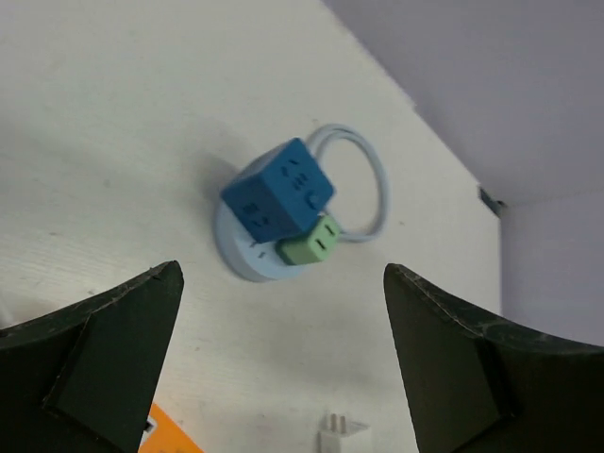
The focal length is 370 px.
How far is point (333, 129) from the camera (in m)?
0.47
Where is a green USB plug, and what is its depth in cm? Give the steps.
Position in the image: (307, 249)
Opposite edges: (284, 261), (339, 228)
Span in pixels = sqrt((339 - 284)**2 + (261 - 228)**2) = 64 px
True span ~ 5.8 cm
Distance = focal length * true span / span in pixels = 370 * 5.8 / 64 = 33.5 cm
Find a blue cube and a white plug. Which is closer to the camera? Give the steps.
Blue cube: at (277, 197), depth ~ 27.4 cm
White plug: at (344, 436), depth ~ 36.4 cm
Comparison: 27.4 < 36.4
Closer to the camera: blue cube
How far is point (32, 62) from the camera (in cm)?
25.6
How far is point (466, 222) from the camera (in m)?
0.71
